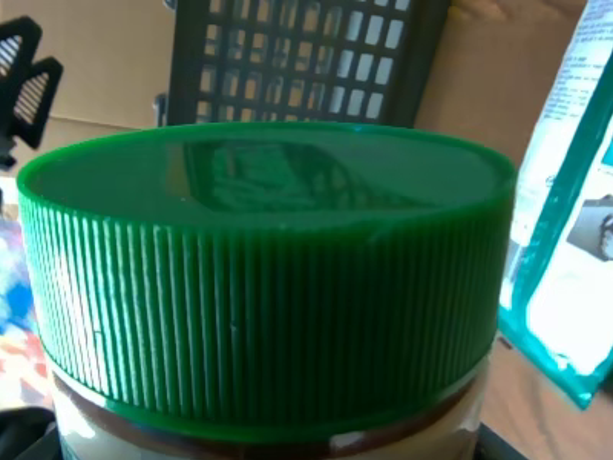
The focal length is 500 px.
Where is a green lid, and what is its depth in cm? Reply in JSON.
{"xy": [268, 255], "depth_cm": 4.9}
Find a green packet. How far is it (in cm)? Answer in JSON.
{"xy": [586, 289], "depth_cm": 27.7}
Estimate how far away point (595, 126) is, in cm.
28.2
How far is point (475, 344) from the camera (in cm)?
6.3
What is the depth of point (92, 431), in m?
0.062
